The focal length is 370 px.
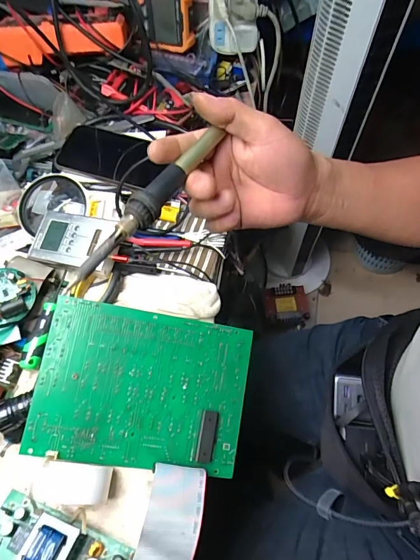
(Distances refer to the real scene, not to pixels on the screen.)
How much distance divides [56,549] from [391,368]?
372 millimetres

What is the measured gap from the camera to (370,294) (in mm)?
1210

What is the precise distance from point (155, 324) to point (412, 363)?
273mm

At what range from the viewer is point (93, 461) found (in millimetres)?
372

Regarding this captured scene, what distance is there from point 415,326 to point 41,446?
0.427m

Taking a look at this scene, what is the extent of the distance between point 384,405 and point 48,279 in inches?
15.76

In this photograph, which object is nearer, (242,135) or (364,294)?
(242,135)

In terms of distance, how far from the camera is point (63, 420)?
1.218 ft

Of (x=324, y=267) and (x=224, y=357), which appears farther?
(x=324, y=267)

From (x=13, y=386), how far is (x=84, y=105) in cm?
44.0

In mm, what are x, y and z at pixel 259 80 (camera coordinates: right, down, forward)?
(88, -358, 661)

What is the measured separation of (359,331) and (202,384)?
0.971 ft

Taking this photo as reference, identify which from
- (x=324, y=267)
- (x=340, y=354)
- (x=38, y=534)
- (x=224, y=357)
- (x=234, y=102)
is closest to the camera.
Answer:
(x=234, y=102)

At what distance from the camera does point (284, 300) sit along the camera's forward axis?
1.053 metres

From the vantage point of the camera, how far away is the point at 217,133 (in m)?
0.294

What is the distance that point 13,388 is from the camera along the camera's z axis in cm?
41.6

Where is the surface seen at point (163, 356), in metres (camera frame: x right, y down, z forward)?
(-0.051, 0.084, 0.403)

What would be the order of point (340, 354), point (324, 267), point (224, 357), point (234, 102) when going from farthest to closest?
point (324, 267) → point (340, 354) → point (224, 357) → point (234, 102)

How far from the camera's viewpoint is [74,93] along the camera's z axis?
586mm

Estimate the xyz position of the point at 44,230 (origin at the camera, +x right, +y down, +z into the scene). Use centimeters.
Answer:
(-20.6, -6.1, 45.9)

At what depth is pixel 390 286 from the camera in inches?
47.27

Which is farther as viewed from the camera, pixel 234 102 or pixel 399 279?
pixel 399 279

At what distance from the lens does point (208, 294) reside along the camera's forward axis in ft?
1.518
